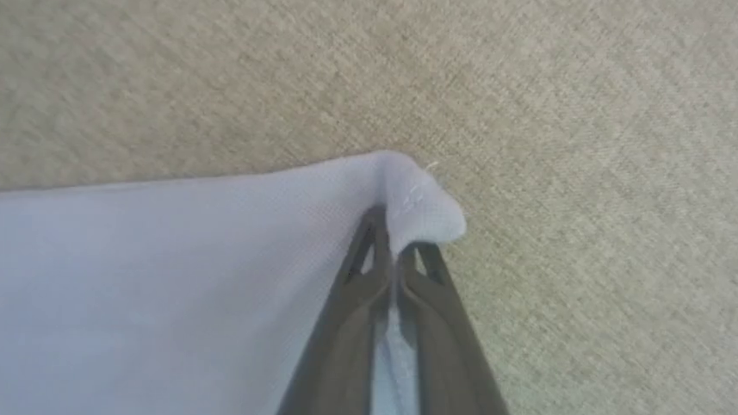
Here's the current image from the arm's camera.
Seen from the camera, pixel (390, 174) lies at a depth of 10cm.
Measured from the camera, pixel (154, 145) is 10cm away.
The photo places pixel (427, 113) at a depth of 11cm.
